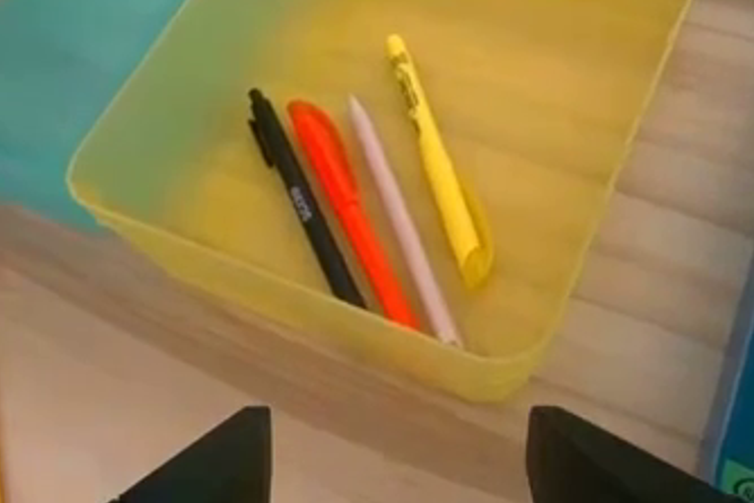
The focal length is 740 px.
1. If the gripper moves 0.1 m forward, will its fingertips undershoot the black pen at <294, 192>?
Options: No | Yes
Yes
2. If the yellow bin at <301, 237> had to go to where the black pen at <294, 192> is, what would the move be in the camera's left/right, up/down and forward/back directions? No need to be exact.
0.00 m to the left / 0.02 m up / 0.00 m back
